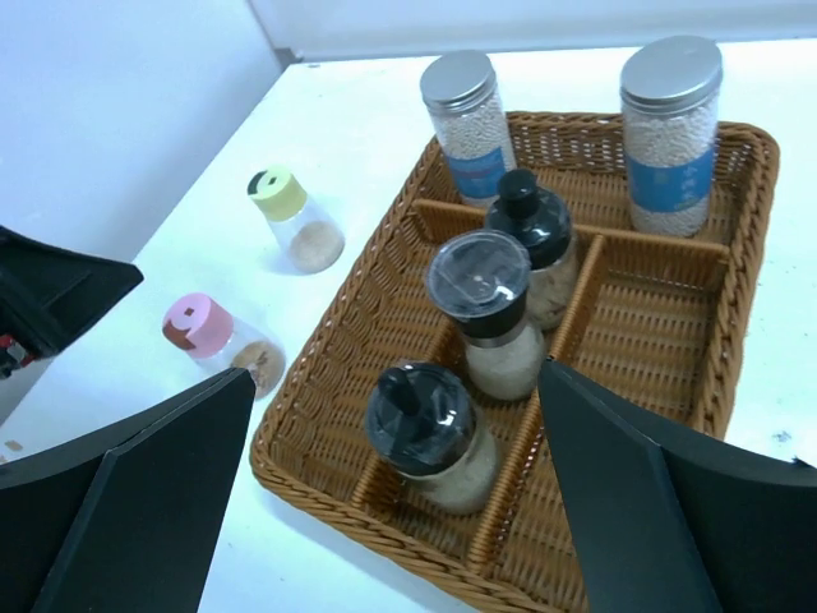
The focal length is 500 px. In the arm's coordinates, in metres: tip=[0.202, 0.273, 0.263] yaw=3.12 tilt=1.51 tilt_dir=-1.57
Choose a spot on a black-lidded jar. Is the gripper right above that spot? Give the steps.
Black-lidded jar: pixel (428, 434)
Where the gripper would land: (522, 542)
Error right in the image ≈ -0.029 m
Error up in the image ≈ 0.036 m
Image right, in the arm's axes = (cos(yaw), sin(yaw)) = (cos(3.12), sin(3.12)) = (-1.000, 0.022)
Image up, in the arm's axes = (-sin(yaw), cos(yaw)) = (-0.022, -1.000)
Move = error right × image right + error up × image up = -0.029 × (-1.000, 0.022) + 0.036 × (-0.022, -1.000) = (0.028, -0.037) m
Target = tip + move = (0.202, 0.273) + (0.028, -0.037) = (0.230, 0.236) m
Length of the move = √(0.028² + (-0.037)²) = 0.046 m
Lined up (within 0.02 m)? 0.046 ≥ 0.02, so no
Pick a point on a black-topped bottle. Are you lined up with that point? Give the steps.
Black-topped bottle: pixel (530, 243)
Where the gripper would land: (522, 542)
Error right in the image ≈ 0.044 m
Error up in the image ≈ 0.157 m
Image right, in the arm's axes = (cos(yaw), sin(yaw)) = (cos(3.12), sin(3.12)) = (-1.000, 0.022)
Image up, in the arm's axes = (-sin(yaw), cos(yaw)) = (-0.022, -1.000)
Move = error right × image right + error up × image up = 0.044 × (-1.000, 0.022) + 0.157 × (-0.022, -1.000) = (-0.047, -0.156) m
Target = tip + move = (0.202, 0.273) + (-0.047, -0.156) = (0.155, 0.117) m
Length of the move = √((-0.047)² + (-0.156)²) = 0.163 m
Lined up (within 0.02 m)? 0.163 ≥ 0.02, so no
